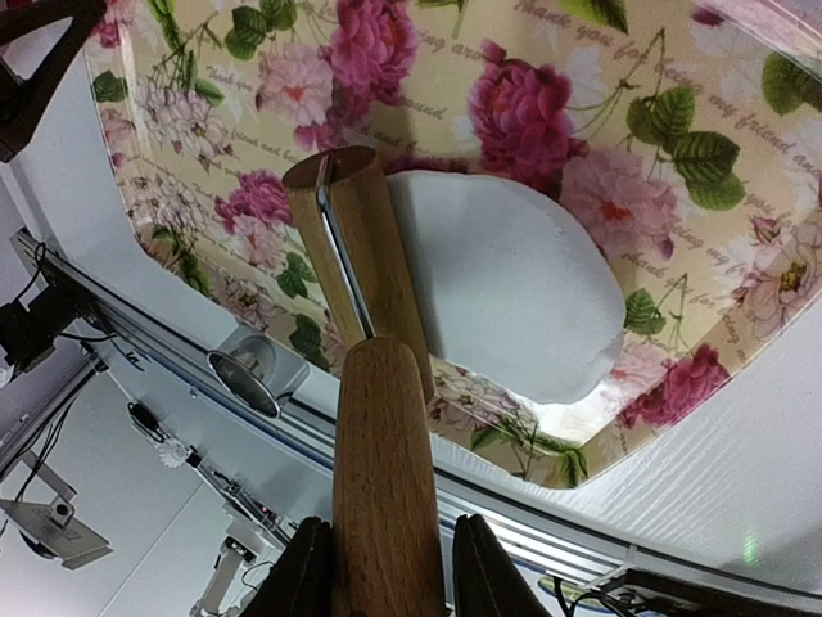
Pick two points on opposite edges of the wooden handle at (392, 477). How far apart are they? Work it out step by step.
True size ≈ 2.3 cm
Edges: (334, 477), (433, 477)
Size in the image = 433 - 334 = 99 px
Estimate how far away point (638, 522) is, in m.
0.21
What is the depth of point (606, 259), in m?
0.12
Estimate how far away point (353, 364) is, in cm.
12.6
